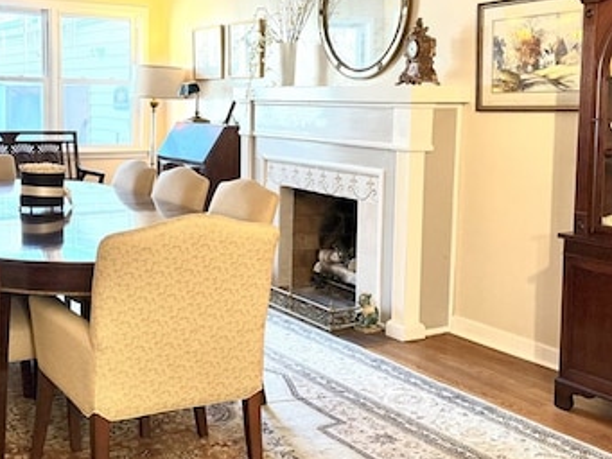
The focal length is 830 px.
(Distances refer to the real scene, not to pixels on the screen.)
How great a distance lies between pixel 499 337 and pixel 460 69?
1.43m

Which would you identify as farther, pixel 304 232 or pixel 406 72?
pixel 304 232

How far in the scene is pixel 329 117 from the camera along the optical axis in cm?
488

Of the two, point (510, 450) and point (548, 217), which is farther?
point (548, 217)

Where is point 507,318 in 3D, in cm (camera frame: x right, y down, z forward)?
(102, 45, 439)

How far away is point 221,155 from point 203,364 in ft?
11.9

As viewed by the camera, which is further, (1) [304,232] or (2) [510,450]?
(1) [304,232]

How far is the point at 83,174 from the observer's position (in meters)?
6.77

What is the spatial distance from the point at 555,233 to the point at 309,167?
62.6 inches

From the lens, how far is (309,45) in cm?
559

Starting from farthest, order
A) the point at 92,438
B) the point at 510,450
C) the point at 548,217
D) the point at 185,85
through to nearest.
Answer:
the point at 185,85
the point at 548,217
the point at 510,450
the point at 92,438

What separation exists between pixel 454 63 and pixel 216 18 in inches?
109

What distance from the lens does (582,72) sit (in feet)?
11.3

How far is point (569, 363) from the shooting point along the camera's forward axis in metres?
3.60

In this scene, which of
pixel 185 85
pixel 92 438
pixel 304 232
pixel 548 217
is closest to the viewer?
pixel 92 438

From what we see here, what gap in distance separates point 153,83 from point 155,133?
88 centimetres

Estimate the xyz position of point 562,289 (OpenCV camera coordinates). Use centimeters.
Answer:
(109, 25, 367)

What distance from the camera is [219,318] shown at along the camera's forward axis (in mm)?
2445

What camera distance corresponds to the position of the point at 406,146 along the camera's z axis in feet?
14.2

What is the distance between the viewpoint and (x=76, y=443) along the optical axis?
9.55ft

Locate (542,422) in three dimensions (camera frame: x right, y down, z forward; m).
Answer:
(0.93, 0.76, 3.45)

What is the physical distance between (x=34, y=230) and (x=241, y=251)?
95 centimetres

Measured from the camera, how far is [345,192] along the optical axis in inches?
190
